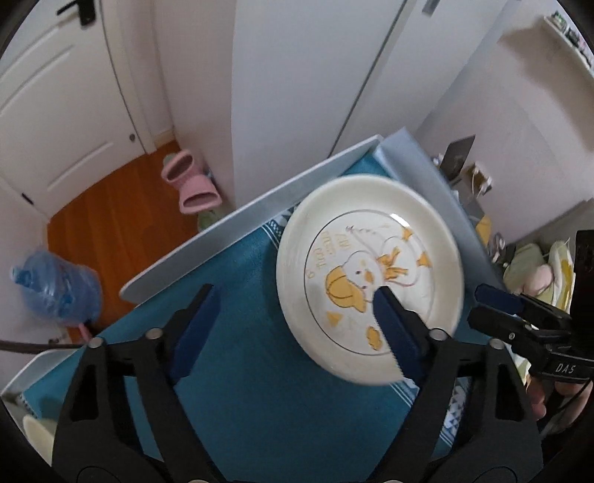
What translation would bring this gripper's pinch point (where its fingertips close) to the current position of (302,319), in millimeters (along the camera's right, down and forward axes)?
(4, 25, 20)

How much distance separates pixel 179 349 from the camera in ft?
0.22

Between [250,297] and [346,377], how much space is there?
0.09 meters

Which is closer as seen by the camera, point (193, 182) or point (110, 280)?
point (193, 182)

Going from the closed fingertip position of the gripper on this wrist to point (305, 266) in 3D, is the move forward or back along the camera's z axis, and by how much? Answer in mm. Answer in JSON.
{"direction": "forward", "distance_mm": 45}

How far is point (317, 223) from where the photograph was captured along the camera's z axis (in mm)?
183

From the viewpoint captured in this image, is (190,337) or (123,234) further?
(123,234)

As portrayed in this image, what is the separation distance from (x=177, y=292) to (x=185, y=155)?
1.729 ft

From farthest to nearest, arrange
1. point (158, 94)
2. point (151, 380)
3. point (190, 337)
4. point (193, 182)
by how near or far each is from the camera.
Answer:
1. point (158, 94)
2. point (193, 182)
3. point (190, 337)
4. point (151, 380)

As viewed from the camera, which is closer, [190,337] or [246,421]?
[190,337]

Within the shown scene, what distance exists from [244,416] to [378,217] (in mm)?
202

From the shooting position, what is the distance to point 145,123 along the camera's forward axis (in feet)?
2.71

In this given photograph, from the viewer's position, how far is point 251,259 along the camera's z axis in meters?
0.18

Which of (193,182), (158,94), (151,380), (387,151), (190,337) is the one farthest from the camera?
(158,94)

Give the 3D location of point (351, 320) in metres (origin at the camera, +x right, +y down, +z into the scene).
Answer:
(0.045, 0.072, 0.174)

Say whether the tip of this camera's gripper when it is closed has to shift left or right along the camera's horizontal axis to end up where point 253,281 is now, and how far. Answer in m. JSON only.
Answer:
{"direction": "left", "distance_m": 0.033}

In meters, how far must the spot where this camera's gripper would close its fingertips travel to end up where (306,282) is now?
0.04

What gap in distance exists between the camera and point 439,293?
18.9cm

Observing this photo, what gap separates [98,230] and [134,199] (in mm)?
259

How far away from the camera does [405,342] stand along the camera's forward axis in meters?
0.07

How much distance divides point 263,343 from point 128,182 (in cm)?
126.0

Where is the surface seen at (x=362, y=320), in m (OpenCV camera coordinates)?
(0.055, 0.073, 0.176)

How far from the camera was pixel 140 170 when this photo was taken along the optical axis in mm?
1027

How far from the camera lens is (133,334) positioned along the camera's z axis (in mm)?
132

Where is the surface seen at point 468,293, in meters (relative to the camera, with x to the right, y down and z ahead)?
(0.203, 0.073, 0.207)

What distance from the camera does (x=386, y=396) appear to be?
151 mm

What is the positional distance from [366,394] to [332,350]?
0.06 metres
